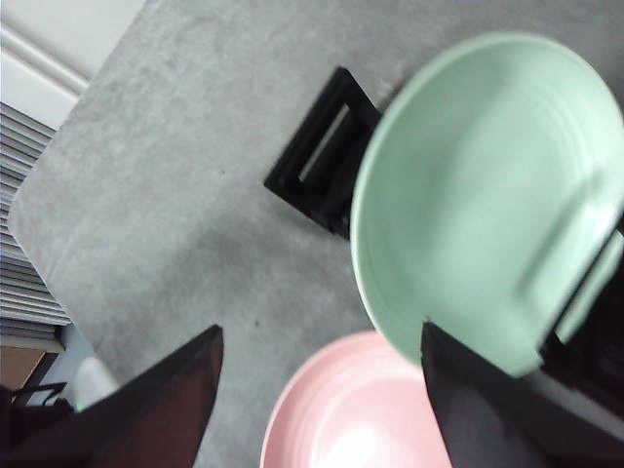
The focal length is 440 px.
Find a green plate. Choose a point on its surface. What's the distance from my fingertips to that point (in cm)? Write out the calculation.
Where the fingertips would meet: at (323, 338), depth ≈ 12.3 cm
Green plate: at (488, 197), depth ≈ 27.6 cm
Forward = object depth − fingertip depth = 27.6 − 12.3 = 15.3 cm
Right of the fingertips ≈ 10.5 cm
Down from the fingertips ≈ -5.2 cm
Straight-line distance = √(forward² + right² + down²) = √(15.3² + 10.5² + (-5.2)²) = 19.3 cm
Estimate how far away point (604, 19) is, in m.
0.355
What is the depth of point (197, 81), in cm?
57.2
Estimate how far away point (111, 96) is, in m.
0.653
